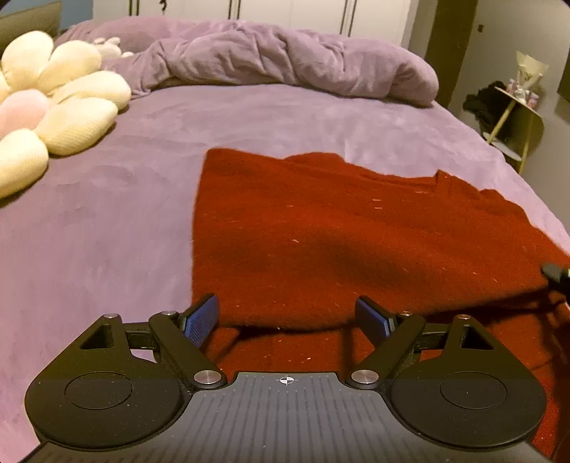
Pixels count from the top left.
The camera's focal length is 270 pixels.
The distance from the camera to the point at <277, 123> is 449mm.
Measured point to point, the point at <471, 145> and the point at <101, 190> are 789mm apart.
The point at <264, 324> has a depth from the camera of 161mm.
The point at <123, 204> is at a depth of 262mm.
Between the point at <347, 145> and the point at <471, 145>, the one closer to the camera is the point at <347, 145>.
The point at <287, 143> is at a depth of 393mm.
